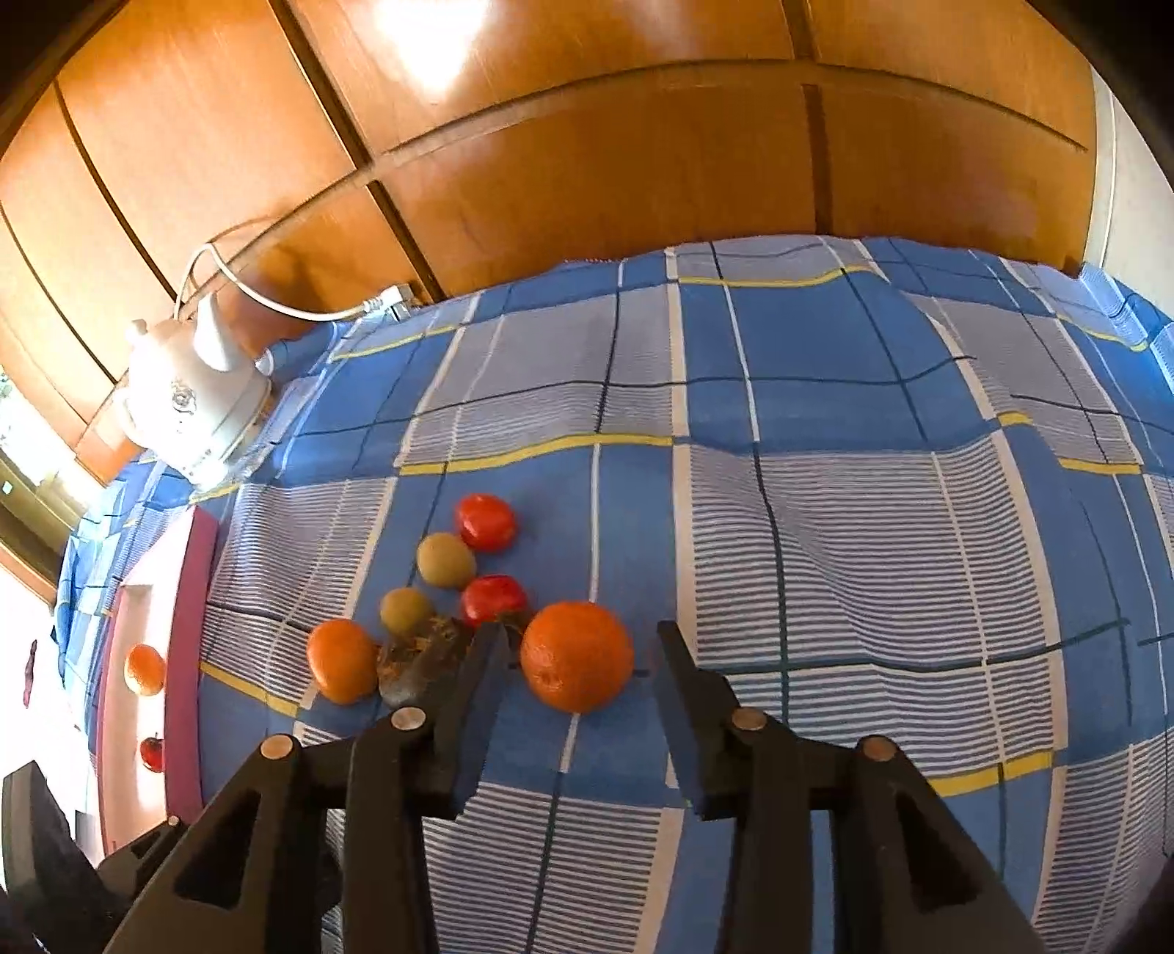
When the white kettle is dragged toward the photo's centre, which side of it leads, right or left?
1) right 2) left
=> 1) right
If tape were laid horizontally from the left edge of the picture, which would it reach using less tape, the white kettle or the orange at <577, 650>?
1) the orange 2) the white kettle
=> 2) the white kettle
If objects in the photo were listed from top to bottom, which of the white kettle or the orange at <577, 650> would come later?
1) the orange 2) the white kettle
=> 1) the orange
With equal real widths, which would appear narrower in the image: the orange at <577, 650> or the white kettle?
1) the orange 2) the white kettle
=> 2) the white kettle
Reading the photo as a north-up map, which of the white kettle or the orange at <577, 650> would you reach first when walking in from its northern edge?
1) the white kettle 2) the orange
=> 1) the white kettle
